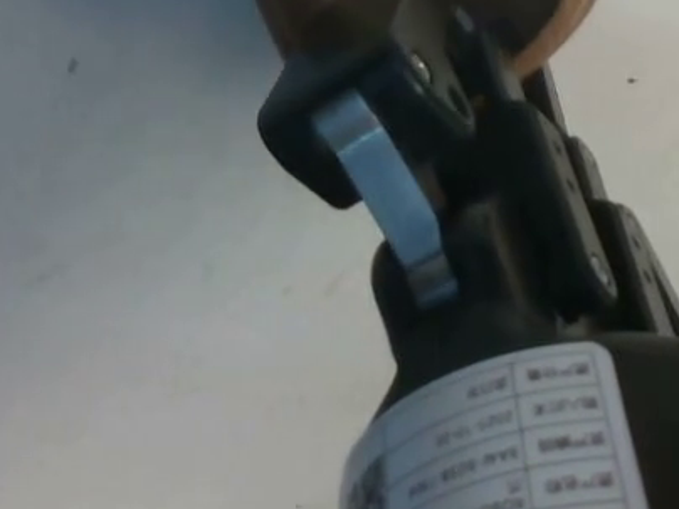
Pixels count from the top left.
As seen in the photo, which lies farther from the camera: the spot at pixel 110,373 or the spot at pixel 617,62?
The spot at pixel 110,373
the spot at pixel 274,209 or the spot at pixel 143,26 nearer to camera
The spot at pixel 143,26
Tell me the distance between the camera and the spot at pixel 89,422. Give it in centimeters. Roughly is fine.
39 cm
I need to know if the spot at pixel 91,257 is closer than 15 cm to the camera.
No
What's the straight distance from the spot at pixel 274,209 over to the spot at pixel 110,373? Give it in centimeters. Roughly is fine.
9 cm
how far away is the spot at pixel 617,62 from the spot at pixel 32,340
Give it in centimeters. Roughly is fine.
21 cm
From the camera, how far is the spot at pixel 32,340? Give it in centimeters. Roughly is fine.
35 cm
